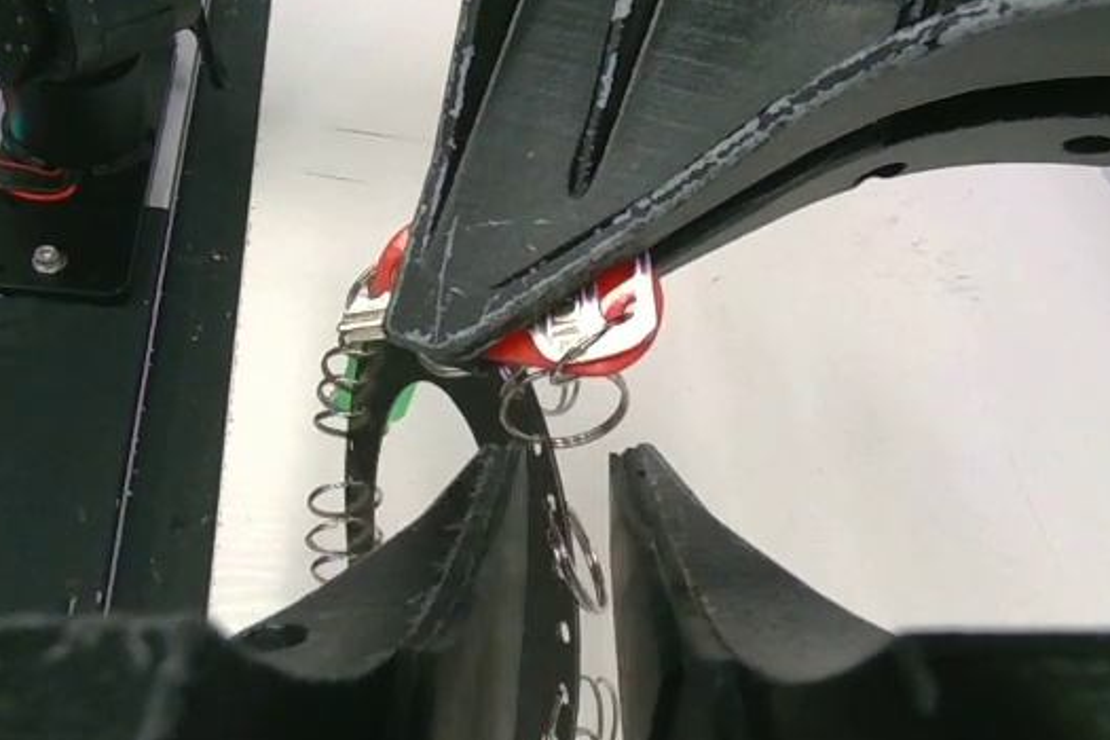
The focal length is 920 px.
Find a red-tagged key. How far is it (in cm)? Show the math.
Pixel: (607, 326)
Edges: (567, 306), (611, 373)
Apparent size = √((611 - 567)² + (373 - 306)²) = 80 px
Physical size ≈ 1.3 cm
Distance from the camera = focal length · physical size / apparent size = 920 · 1.3 / 80 = 14.9 cm
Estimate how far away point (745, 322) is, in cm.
54.9
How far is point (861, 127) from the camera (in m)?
0.13
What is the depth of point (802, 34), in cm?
13.0
